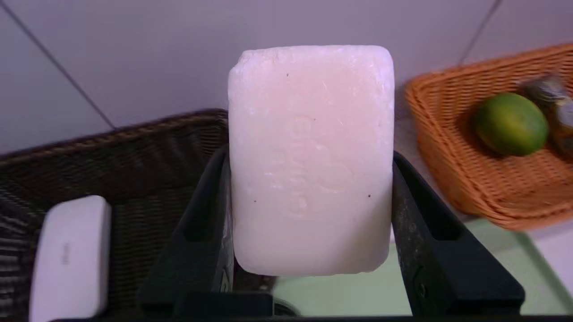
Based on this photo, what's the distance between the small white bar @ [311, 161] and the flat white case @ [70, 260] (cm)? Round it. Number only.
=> 31
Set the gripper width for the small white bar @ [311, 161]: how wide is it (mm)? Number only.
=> 63
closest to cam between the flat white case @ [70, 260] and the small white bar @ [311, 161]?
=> small white bar
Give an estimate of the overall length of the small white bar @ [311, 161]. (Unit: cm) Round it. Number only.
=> 9
